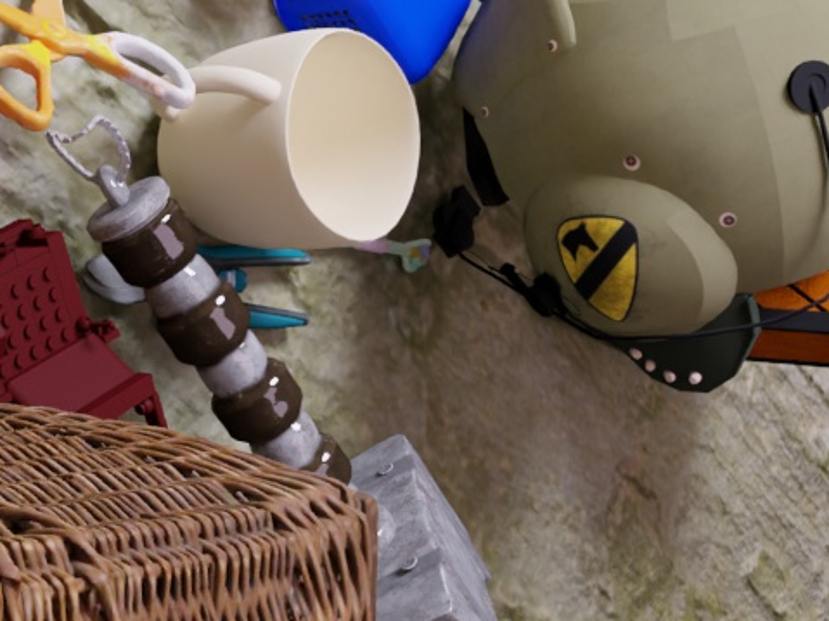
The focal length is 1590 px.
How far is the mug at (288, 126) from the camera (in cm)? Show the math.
Opposite edges: (156, 140), (421, 140)
Real size ≈ 12.1 cm
Size in the image = 421 - 156 = 265 px
Depth = focal length · real size / size in the image = 1590 · 12.1 / 265 = 72.6 cm
